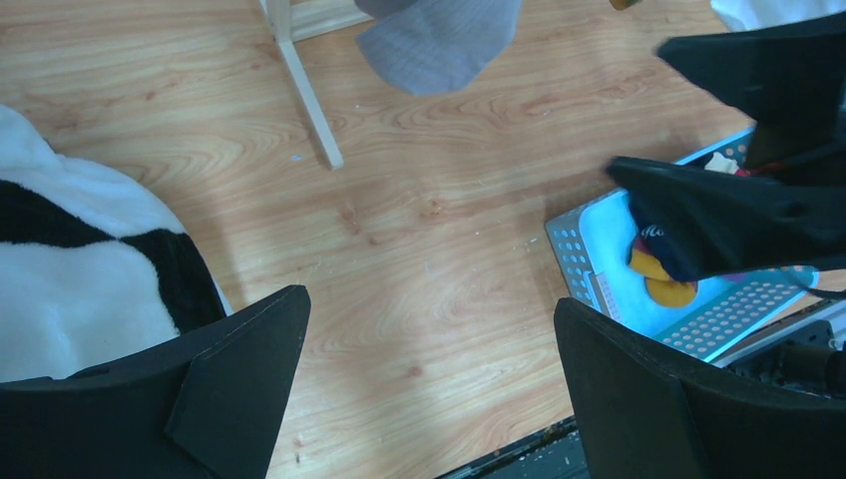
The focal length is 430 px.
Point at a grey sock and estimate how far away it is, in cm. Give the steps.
Pixel: (433, 44)
Edge pixels: (359, 47), (505, 47)
Apparent span = 505 − 359 = 146 px
Real span ≈ 8.7 cm
Distance from the camera = focal length × real span ÷ apparent span = 430 × 8.7 ÷ 146 = 25.6 cm
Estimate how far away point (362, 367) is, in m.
0.434
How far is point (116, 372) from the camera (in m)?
0.072
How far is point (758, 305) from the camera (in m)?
0.513
